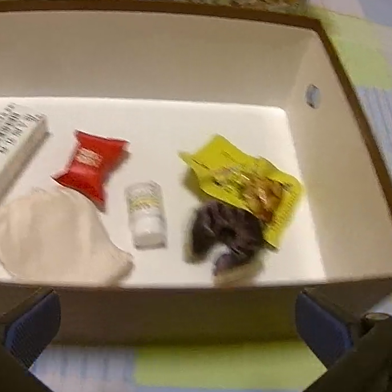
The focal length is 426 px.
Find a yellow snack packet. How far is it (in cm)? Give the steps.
Location: (241, 183)
Opposite edges: (201, 146), (290, 220)
Size in pixels = sqrt((290 - 201)**2 + (220 - 146)**2) = 116 px
Actual size ~ 10.3 cm
Distance from the camera = focal length * actual size / size in pixels = 426 * 10.3 / 116 = 37.8 cm
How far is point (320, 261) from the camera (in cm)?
33.5
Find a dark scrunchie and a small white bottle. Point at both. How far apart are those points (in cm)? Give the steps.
Dark scrunchie: pixel (226, 237), depth ~ 30.9 cm
Small white bottle: pixel (147, 214), depth ~ 32.0 cm
Gap in the image plane ~ 6.1 cm
Depth gap = 32.0 - 30.9 = 1.1 cm
Distance = sqrt(gap in the image plane**2 + depth gap**2) = sqrt(6.1**2 + 1.1**2) = 6.2 cm
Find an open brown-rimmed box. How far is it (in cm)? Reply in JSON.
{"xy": [126, 58], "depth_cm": 37.1}
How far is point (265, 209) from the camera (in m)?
0.347
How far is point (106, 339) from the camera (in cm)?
26.4
